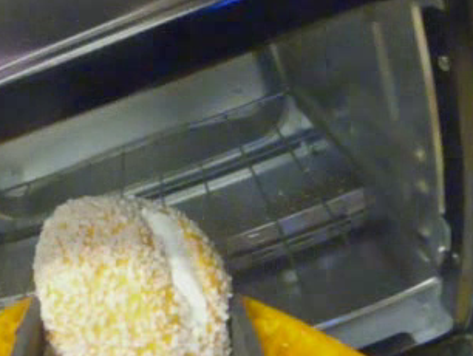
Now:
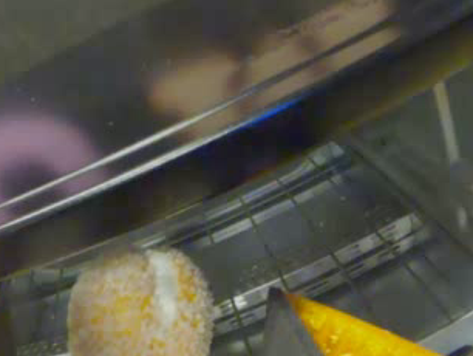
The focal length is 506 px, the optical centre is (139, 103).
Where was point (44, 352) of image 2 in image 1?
out of view
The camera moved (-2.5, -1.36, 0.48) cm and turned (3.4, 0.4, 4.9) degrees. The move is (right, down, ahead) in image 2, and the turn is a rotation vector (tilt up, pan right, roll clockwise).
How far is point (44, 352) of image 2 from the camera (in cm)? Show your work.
Same point in image 1: out of view, so can't triangulate
Estimated depth ~ 25.8 cm
